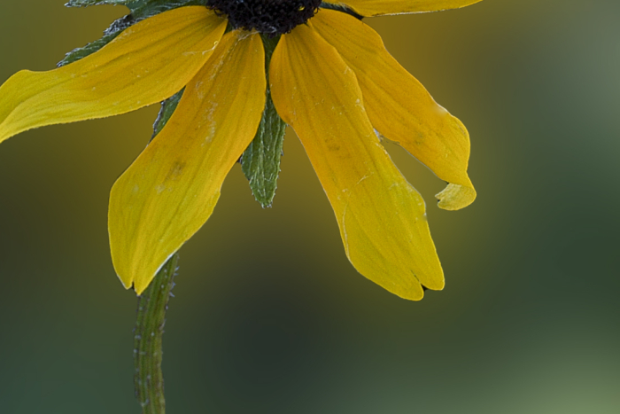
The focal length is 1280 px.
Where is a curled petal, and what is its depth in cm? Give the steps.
Position in the image: (354, 165)
Endpoints: (286, 36), (420, 298)
Span in the image = √((420 - 286)² + (298 - 36)²) = 294 px
True span ≈ 3.5 cm
Distance = focal length × true span / span in the image = 1280 × 3.5 / 294 = 15.2 cm
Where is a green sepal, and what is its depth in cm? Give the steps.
Position in the image: (266, 144)
Endpoints: (262, 206), (273, 38)
Span in the image = √((273 - 262)² + (206 - 38)²) = 168 px
True span ≈ 2.0 cm
Distance = focal length × true span / span in the image = 1280 × 2.0 / 168 = 15.2 cm
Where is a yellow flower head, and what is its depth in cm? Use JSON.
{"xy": [254, 15], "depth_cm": 15.3}
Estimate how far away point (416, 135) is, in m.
0.159
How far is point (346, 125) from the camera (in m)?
0.156
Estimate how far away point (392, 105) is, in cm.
16.0
